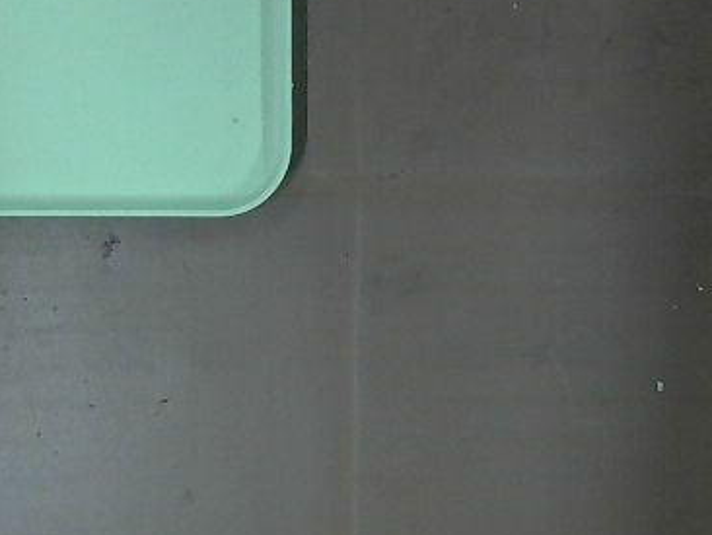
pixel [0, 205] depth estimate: 0.43 m.
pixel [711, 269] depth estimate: 0.46 m.
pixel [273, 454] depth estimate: 0.45 m.
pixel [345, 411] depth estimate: 0.45 m.
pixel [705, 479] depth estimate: 0.47 m.
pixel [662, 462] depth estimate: 0.47 m.
